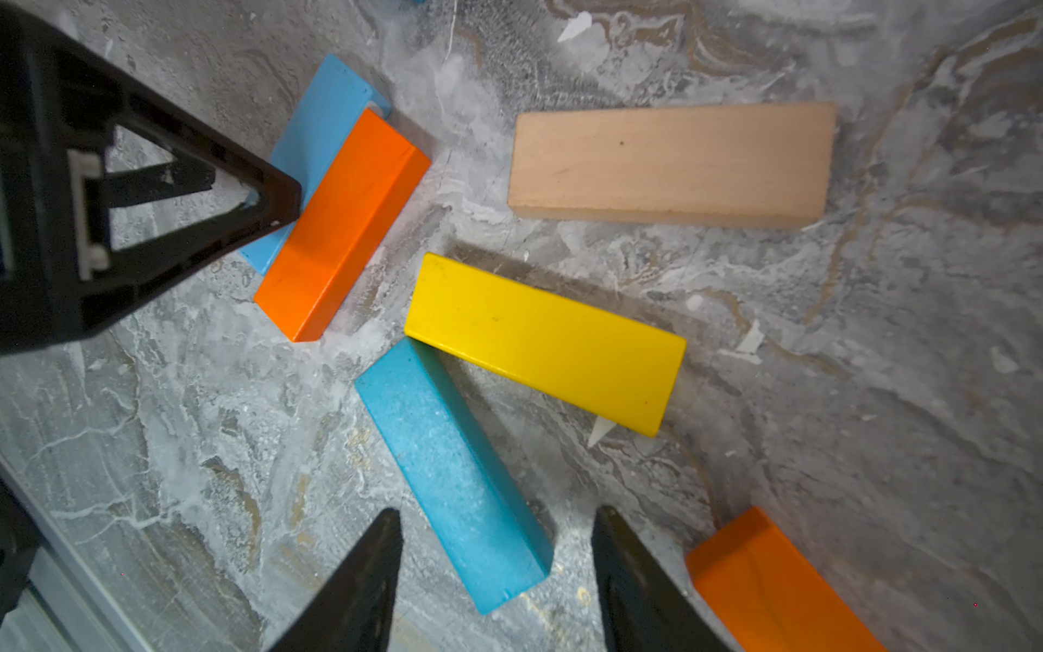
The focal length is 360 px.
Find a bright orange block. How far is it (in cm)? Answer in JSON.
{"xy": [344, 226], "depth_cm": 14.4}
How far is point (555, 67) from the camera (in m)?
0.136
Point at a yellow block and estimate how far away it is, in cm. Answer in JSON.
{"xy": [542, 344], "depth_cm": 12.0}
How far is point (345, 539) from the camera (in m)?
0.156
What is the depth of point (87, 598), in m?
0.204
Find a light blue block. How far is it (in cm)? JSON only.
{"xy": [316, 130], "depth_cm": 14.8}
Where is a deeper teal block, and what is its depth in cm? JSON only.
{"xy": [451, 480], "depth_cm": 12.8}
